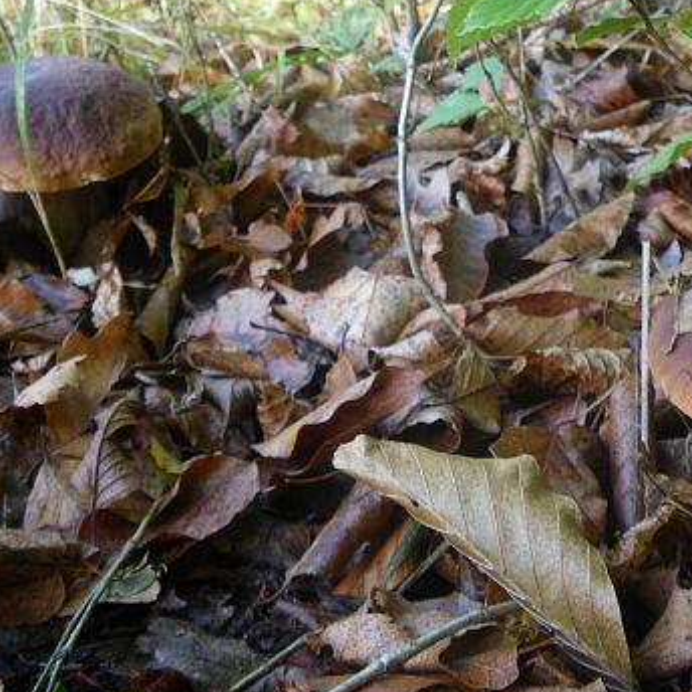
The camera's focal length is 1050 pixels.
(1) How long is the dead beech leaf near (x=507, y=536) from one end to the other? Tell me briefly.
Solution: close to 3.9 inches
